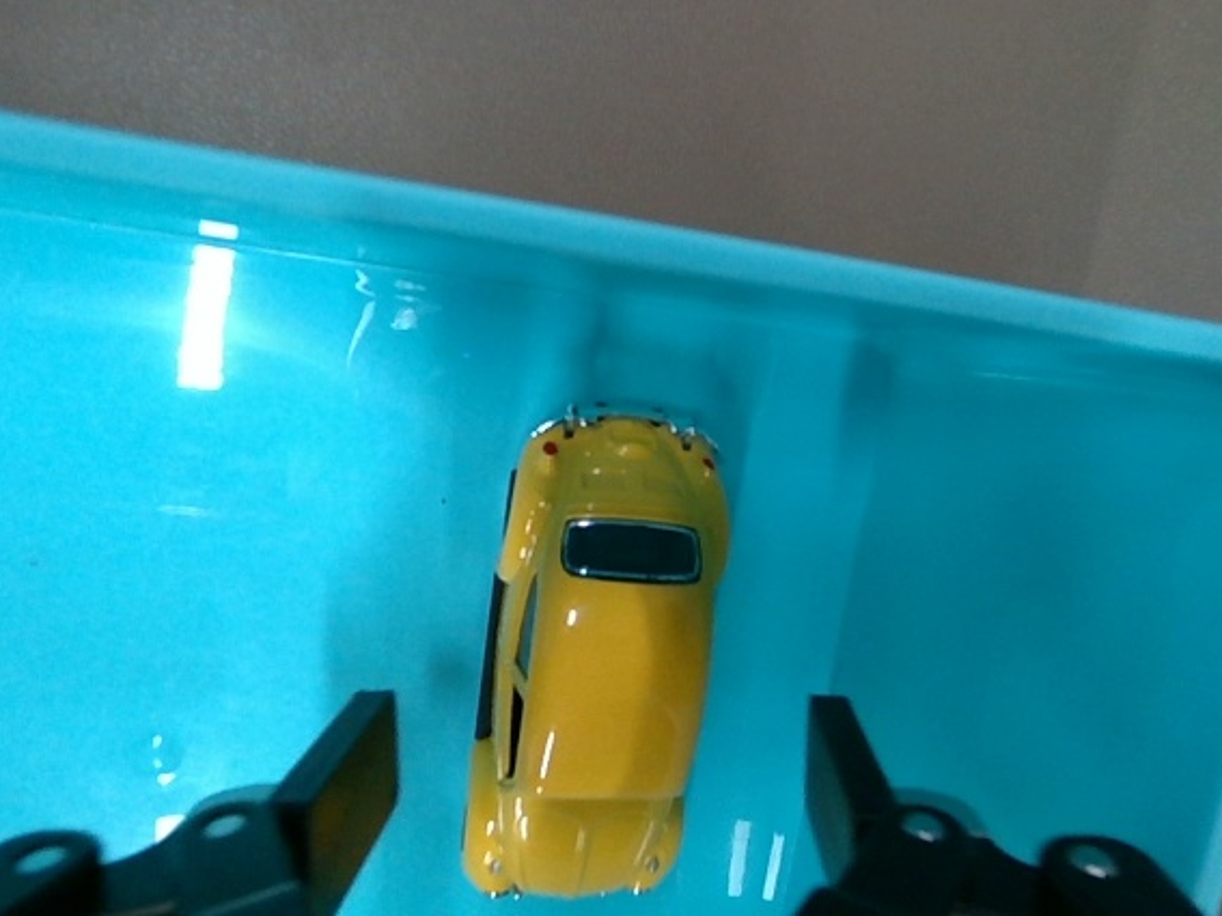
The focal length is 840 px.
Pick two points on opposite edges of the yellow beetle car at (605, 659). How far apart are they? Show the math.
Actual size ≈ 4.5 cm
Opposite edges: (487, 641), (704, 674)
Apparent size = √((704 - 487)² + (674 - 641)²) = 219 px
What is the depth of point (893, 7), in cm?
18.0
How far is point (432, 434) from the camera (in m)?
0.173
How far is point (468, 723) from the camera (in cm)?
18.7
